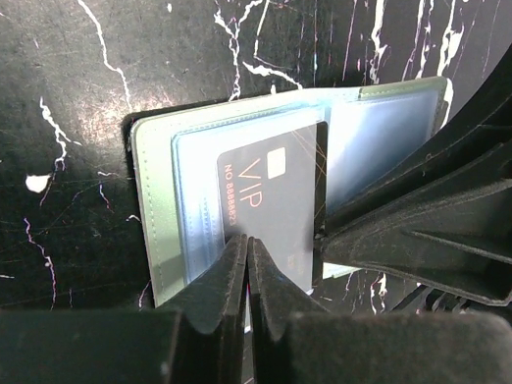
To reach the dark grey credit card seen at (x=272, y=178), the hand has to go right.
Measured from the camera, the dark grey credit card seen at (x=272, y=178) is 15.1 centimetres away.
